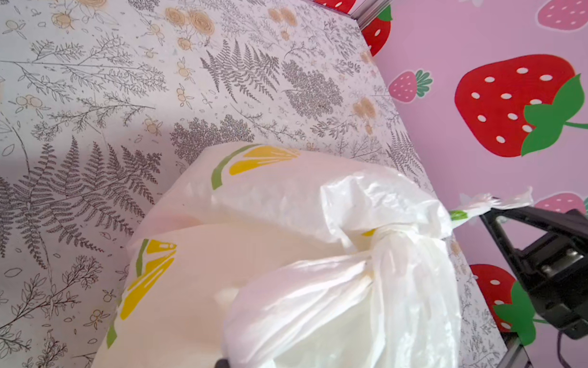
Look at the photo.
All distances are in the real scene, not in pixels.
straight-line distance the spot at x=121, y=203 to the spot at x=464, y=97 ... 0.703 meters
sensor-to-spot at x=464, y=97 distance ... 0.738 meters
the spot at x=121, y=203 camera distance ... 0.268 meters
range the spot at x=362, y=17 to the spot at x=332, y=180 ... 0.809 meters
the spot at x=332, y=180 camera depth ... 0.139 meters
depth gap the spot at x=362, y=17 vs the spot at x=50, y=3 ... 0.552 meters
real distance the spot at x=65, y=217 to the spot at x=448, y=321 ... 0.264 meters
